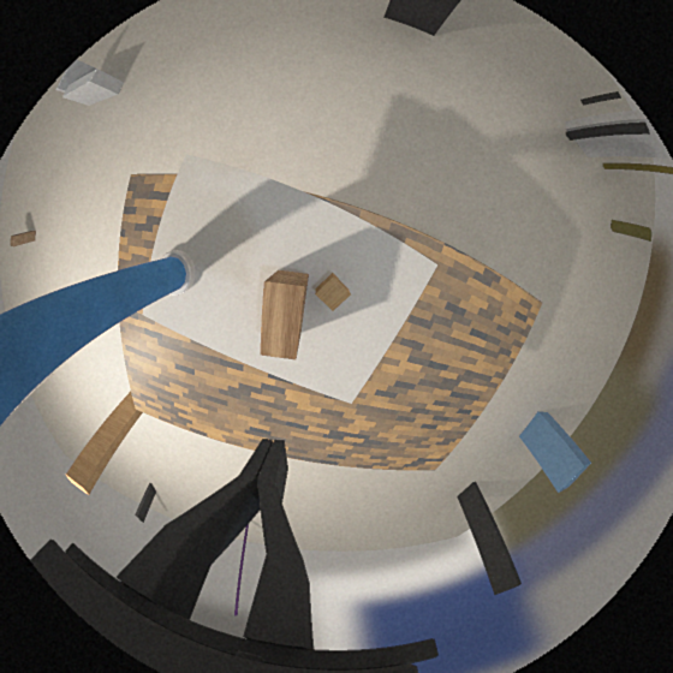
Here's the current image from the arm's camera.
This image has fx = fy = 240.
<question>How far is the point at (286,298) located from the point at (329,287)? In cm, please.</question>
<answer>8.9</answer>
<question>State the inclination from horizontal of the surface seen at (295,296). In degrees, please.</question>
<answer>0</answer>
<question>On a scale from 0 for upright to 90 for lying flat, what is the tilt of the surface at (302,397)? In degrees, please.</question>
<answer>90</answer>
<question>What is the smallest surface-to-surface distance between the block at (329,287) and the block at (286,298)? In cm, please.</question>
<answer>1.6</answer>
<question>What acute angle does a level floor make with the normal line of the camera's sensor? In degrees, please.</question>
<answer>65</answer>
